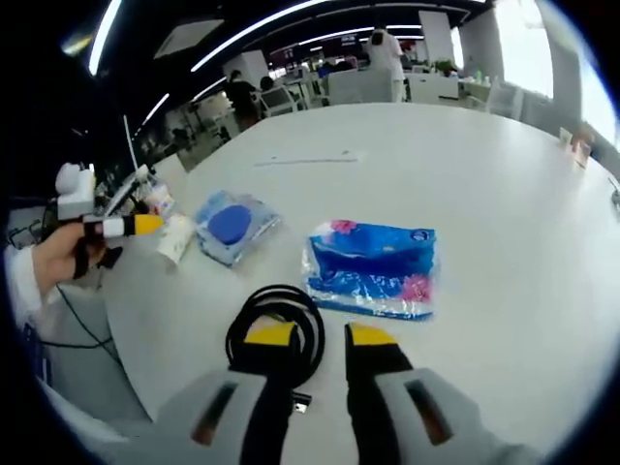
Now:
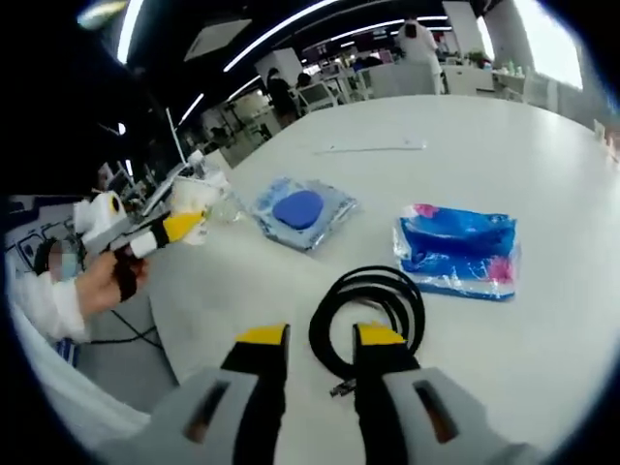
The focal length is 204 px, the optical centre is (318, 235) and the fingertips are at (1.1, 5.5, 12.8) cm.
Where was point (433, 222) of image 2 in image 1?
[348, 239]
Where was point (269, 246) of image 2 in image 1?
[202, 260]
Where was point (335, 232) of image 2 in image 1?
[257, 248]
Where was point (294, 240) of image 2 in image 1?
[222, 256]
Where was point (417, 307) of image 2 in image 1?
[320, 325]
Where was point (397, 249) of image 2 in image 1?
[306, 267]
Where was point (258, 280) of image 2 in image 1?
[190, 293]
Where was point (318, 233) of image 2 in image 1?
[241, 250]
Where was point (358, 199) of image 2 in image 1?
[282, 214]
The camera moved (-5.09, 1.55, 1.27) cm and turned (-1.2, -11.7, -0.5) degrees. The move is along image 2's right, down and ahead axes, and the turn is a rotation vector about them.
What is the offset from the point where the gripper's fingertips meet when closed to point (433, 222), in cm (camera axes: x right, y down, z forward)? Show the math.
Match in image 1: (348, 239)
Lens distortion: too large to triangulate
Depth ≈ 20.1 cm
Right of the camera ≈ 12.8 cm
Down from the camera ≈ -1.5 cm
From the fingertips = (right, down, depth) − fingertips = (12.8, -1.5, 20.1) − (1.1, 5.5, 12.8) = (11.7, -7.0, 7.3) cm
If I closed now, would that point be between the fingertips? no
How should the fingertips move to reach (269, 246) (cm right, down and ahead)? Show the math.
Match in image 1: (202, 260)
Lens distortion: too large to triangulate
Depth ≈ 31.9 cm
Right of the camera = (x − centre x) × depth ÷ focal length = (269 − 318) × 31.9 ÷ 204 = -7.7 cm
Down from the camera = (y − centre y) × depth ÷ focal length = (246 − 235) × 31.9 ÷ 204 = 1.7 cm
From the fingertips = (right, down, depth) − fingertips = (-7.7, 1.7, 31.9) − (1.1, 5.5, 12.8) = (-8.8, -3.8, 19.1) cm
If I closed now, would that point be between the fingertips? no
